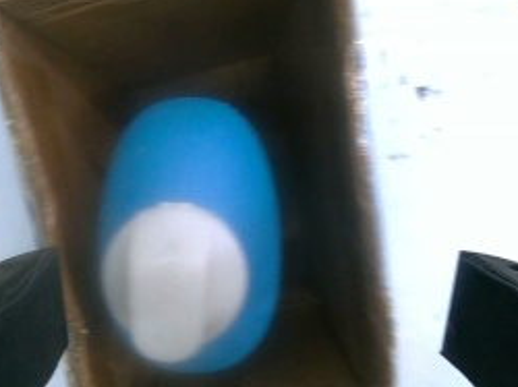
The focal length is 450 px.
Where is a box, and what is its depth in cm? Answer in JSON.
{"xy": [104, 50], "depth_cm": 18.3}
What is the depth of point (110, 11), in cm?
14.3
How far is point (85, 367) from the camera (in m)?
0.14
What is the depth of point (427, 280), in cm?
28.8
